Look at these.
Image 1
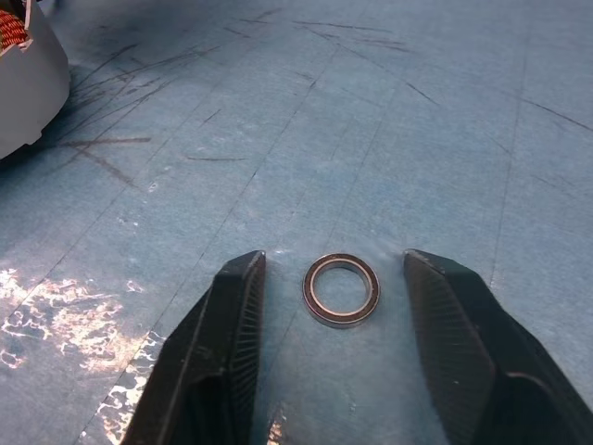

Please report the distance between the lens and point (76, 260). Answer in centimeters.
11.3 cm
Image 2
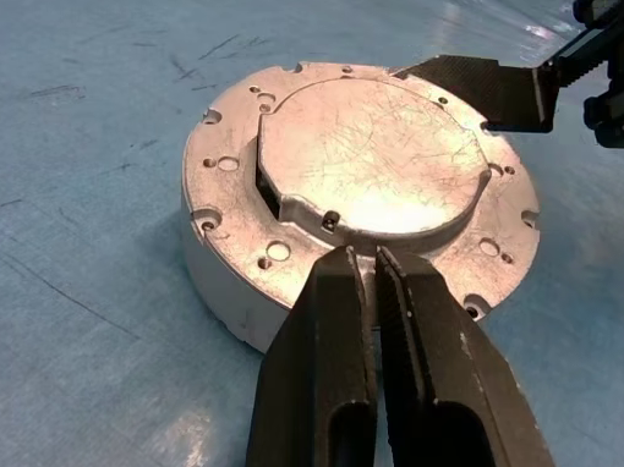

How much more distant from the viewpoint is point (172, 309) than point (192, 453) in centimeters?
2.4 cm
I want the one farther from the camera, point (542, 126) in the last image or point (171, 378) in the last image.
point (542, 126) in the last image
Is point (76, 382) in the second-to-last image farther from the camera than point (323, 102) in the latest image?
nope
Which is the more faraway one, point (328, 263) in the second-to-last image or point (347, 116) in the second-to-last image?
point (347, 116) in the second-to-last image
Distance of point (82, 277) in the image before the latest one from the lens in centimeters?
11.0 cm
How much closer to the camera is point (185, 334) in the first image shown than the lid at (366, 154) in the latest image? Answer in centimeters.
4.6 cm
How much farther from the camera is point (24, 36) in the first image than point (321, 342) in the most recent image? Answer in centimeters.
5.6 cm
